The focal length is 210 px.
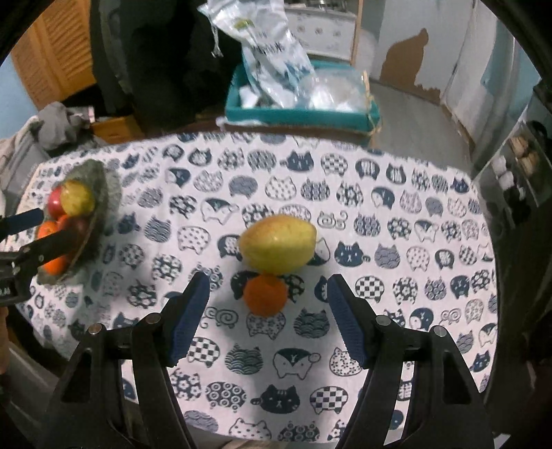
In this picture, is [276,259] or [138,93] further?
[138,93]

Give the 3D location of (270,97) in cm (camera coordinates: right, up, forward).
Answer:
(0.9, 29.4, 43.8)

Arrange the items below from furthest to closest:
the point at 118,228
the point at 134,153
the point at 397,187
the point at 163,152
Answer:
the point at 134,153
the point at 163,152
the point at 397,187
the point at 118,228

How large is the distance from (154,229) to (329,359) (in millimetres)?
267

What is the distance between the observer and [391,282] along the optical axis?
0.766 feet

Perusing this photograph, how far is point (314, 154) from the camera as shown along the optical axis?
0.299 metres

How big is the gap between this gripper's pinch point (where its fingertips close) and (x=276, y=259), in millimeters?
72

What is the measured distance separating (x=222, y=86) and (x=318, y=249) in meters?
0.548

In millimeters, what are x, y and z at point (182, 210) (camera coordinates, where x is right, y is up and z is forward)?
(-116, 18, 276)

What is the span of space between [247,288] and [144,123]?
2.833 feet

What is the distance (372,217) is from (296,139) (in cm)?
16.1

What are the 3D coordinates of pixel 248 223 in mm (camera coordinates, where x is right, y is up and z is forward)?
(-24, 0, 275)

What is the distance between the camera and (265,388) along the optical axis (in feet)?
0.570

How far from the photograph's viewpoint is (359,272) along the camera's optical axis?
0.243m

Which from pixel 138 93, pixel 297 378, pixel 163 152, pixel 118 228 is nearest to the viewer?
pixel 297 378

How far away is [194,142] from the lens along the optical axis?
0.318 metres

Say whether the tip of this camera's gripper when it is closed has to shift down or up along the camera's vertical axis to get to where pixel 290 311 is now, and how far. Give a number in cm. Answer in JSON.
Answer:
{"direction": "down", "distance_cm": 6.3}

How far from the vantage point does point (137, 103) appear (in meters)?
0.460

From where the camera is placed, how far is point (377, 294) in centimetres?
22.9

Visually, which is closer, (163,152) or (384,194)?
(384,194)

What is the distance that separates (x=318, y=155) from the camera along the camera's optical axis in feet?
0.979

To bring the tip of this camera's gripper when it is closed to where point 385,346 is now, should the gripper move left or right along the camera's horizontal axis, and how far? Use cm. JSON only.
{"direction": "right", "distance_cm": 3.6}

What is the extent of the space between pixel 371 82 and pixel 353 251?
1.551 metres

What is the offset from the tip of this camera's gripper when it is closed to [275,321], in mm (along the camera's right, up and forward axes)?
(8, -73, 91)

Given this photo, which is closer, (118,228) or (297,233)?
(297,233)

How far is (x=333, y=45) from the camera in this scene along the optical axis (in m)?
0.462

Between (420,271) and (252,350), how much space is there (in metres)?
0.241
